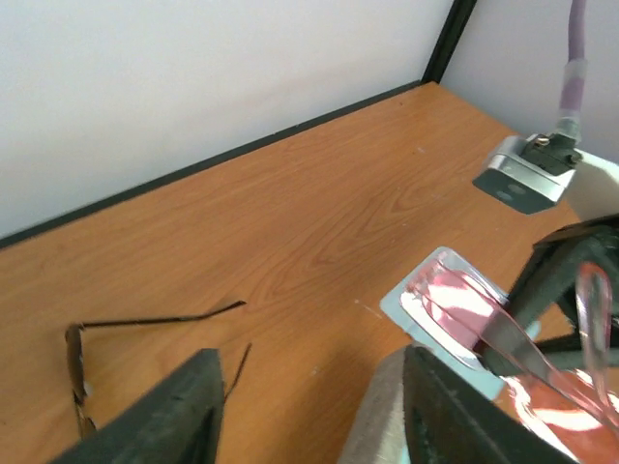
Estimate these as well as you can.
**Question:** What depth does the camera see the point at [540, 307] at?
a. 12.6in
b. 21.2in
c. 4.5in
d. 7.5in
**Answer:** d

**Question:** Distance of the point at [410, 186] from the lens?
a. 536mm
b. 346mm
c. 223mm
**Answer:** a

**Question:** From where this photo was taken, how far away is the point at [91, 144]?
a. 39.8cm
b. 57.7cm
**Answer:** a

